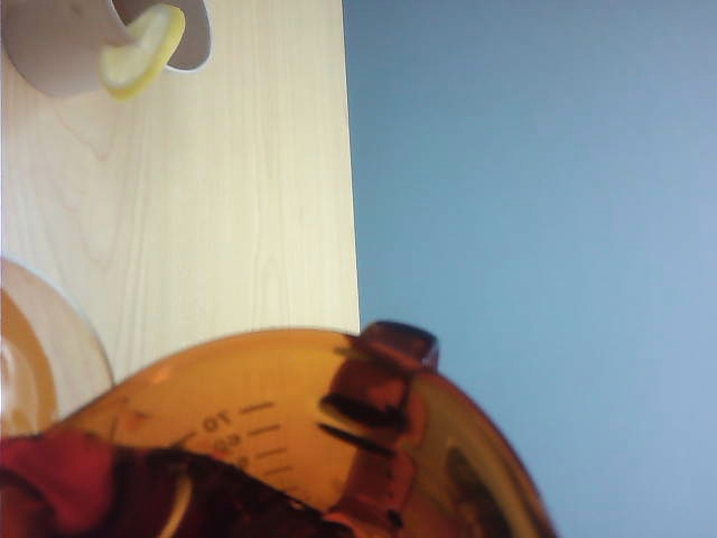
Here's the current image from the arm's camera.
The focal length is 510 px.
Of the point at <415, 141> and the point at <219, 224>, which sits deeper in the scene?
Answer: point at <415, 141>
Distance between the point at <699, 263> and the point at <415, 141> please
Use cm. Number only.
Answer: 34.3
Which of these two is further from the camera: the point at <599, 47>, the point at <117, 139>?
Answer: point at <599, 47>
